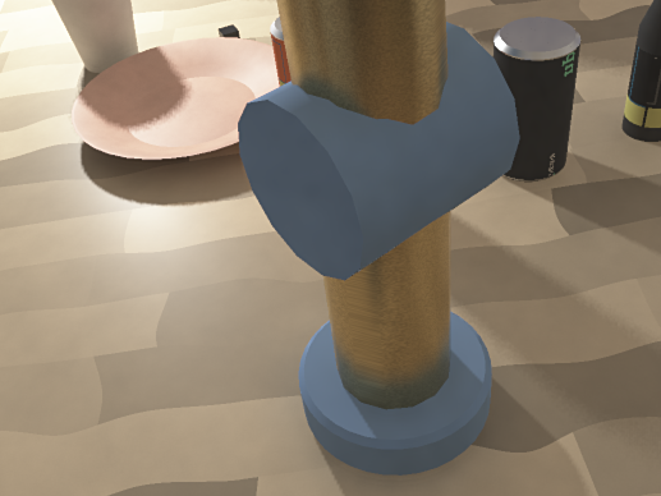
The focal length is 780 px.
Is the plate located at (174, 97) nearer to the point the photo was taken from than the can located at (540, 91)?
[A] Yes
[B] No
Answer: B
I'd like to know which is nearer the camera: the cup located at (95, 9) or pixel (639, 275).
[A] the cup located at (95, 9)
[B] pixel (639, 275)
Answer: B
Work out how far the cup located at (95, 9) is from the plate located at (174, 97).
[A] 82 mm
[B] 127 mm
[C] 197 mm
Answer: B
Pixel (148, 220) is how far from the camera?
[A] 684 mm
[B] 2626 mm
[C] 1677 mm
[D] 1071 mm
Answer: A
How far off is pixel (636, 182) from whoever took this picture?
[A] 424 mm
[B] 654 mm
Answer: B
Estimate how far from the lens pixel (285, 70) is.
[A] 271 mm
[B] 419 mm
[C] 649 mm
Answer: C
